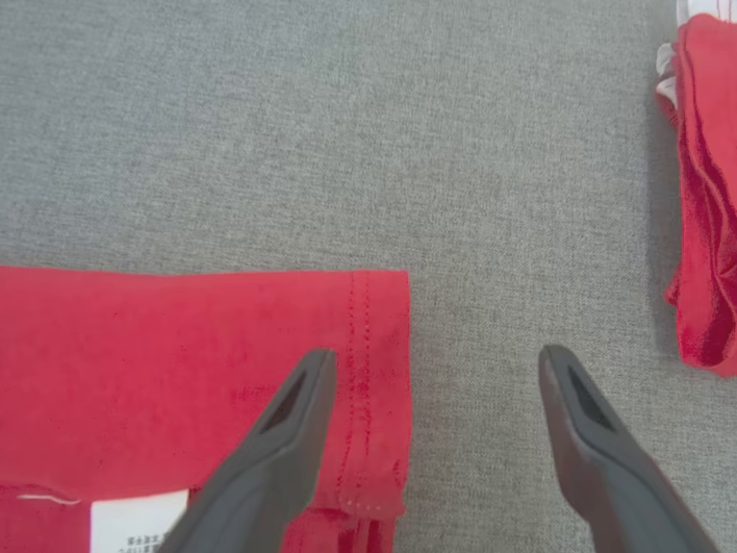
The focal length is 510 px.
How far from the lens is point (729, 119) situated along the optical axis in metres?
0.169

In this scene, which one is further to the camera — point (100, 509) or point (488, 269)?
point (488, 269)

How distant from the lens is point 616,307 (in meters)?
0.179

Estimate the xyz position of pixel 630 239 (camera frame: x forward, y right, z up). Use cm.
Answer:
(19.0, 10.2, 1.6)

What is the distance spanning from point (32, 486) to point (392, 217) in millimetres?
137

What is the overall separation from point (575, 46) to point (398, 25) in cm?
7.9

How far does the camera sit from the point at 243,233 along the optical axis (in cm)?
19.3

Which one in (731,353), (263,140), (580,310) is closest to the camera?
(731,353)

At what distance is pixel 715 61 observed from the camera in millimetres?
183

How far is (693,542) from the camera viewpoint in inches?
2.20

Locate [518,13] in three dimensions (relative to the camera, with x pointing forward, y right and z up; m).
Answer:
(0.241, 0.069, 0.119)

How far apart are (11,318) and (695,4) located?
0.264 m

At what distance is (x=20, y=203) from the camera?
0.200 metres

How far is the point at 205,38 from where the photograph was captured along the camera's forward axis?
9.11 inches

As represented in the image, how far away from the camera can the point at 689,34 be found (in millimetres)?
192

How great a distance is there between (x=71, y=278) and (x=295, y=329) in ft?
0.232

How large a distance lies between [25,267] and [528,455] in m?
0.171

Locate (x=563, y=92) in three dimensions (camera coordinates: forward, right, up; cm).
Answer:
(22.0, 8.3, 7.9)

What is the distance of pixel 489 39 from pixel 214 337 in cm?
17.3

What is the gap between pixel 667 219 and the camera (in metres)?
0.194

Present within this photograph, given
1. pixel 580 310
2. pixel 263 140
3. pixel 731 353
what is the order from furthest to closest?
pixel 263 140 → pixel 580 310 → pixel 731 353

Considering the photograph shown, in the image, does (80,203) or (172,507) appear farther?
(80,203)
